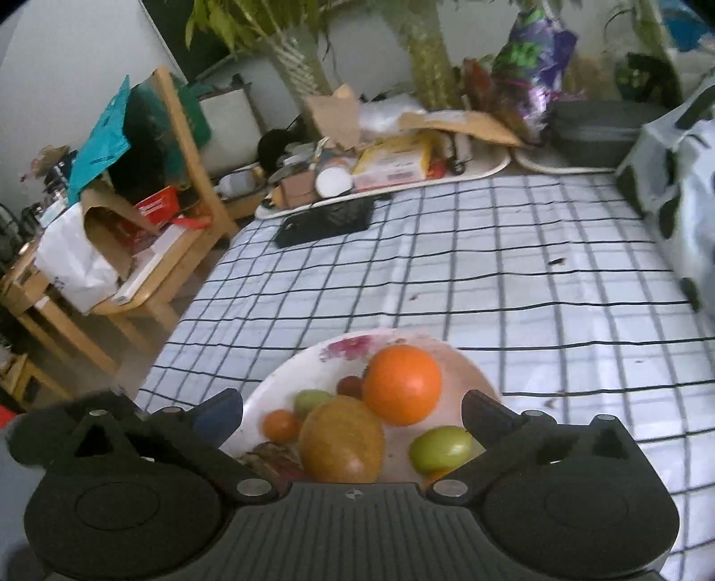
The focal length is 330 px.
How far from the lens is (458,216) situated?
369mm

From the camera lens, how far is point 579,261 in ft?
0.843

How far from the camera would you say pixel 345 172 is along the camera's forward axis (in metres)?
0.466

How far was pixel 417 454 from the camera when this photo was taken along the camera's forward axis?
18.5 centimetres

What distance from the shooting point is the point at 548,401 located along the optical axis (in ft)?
0.638

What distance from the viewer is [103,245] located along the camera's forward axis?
2.160 ft

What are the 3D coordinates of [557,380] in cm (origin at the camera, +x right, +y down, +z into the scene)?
(14.4, 4.9, 20.1)

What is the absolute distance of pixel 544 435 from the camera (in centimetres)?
7.3

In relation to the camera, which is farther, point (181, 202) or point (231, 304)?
point (181, 202)

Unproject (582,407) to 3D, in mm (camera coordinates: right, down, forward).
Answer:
(153, 64, 179)

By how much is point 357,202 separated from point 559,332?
326mm

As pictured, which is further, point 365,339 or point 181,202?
point 181,202

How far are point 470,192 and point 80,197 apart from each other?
92.7 cm

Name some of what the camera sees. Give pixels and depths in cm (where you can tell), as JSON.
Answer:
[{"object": "yellow-brown fruit", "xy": [342, 440], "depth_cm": 17.5}, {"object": "black phone", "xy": [325, 222], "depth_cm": 45.3}, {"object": "wooden chair", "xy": [173, 267], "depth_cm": 75.8}, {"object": "white flowered plate", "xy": [353, 347], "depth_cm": 26.2}, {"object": "spotted cushion", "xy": [684, 188]}, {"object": "checked tablecloth", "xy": [492, 259], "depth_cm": 30.3}]

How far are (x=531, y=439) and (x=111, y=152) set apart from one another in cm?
99.4

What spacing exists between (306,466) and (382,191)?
384 millimetres

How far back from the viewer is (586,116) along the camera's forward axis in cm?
28.7
